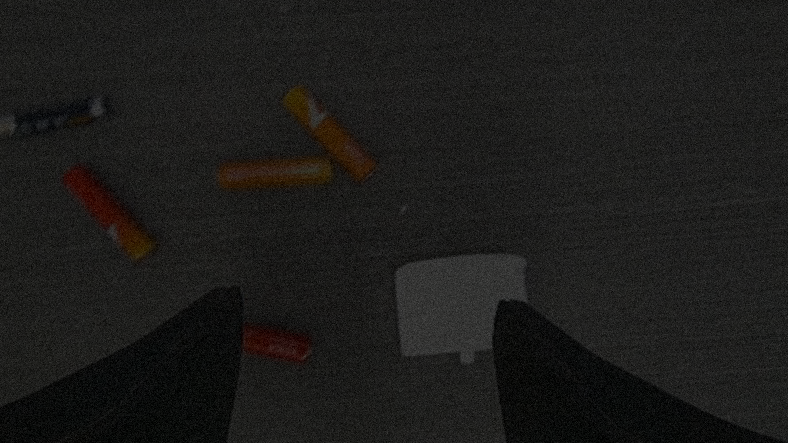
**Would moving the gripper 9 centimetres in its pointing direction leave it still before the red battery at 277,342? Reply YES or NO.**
NO.

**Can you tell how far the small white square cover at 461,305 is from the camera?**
Approx. 26.1 centimetres.

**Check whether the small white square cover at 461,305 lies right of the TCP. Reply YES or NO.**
YES.

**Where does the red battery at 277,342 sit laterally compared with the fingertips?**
3.4 centimetres to the left.

